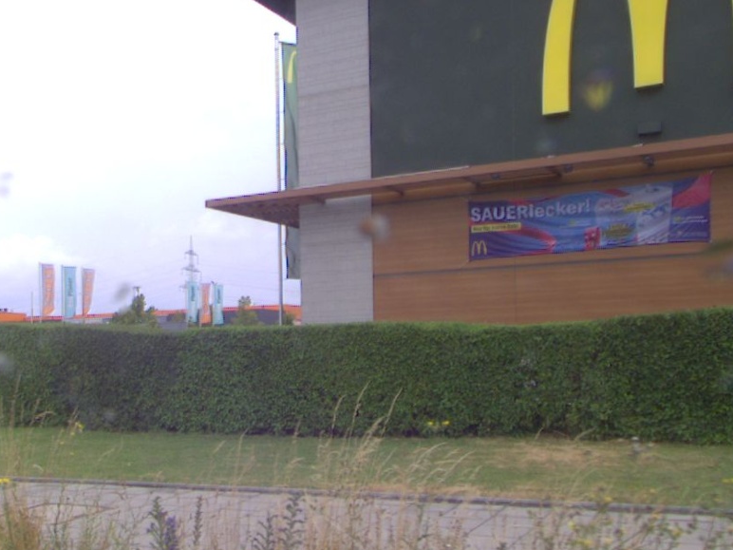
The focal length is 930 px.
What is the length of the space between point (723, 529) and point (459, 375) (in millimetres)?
5166

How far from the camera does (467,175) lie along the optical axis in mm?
16812

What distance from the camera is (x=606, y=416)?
10704mm

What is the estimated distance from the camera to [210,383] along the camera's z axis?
1284 cm

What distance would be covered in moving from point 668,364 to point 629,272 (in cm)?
634

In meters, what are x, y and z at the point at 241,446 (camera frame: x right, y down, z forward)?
(-1.54, 2.04, 11.32)

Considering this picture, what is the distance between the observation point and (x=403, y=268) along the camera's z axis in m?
18.2

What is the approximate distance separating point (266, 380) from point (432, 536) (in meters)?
6.40

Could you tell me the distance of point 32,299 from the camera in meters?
63.9

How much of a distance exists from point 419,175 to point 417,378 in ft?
20.7

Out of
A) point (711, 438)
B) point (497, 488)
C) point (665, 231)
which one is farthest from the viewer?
point (665, 231)

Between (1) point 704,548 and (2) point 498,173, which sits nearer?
(1) point 704,548

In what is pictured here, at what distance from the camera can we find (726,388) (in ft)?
33.5

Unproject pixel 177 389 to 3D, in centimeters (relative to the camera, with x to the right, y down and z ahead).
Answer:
(-273, 158, 1311)

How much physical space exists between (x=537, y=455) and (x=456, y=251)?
8208mm

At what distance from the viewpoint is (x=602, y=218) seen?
55.3ft

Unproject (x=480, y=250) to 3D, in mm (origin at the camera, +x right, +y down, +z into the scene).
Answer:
(2014, -401, 17646)

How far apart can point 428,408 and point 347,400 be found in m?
1.07

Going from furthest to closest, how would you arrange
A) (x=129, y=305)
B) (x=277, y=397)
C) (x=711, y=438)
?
(x=129, y=305) > (x=277, y=397) > (x=711, y=438)

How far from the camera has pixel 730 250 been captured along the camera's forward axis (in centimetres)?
1607

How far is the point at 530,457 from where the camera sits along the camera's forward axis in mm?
9688

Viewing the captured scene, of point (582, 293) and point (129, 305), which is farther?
point (129, 305)
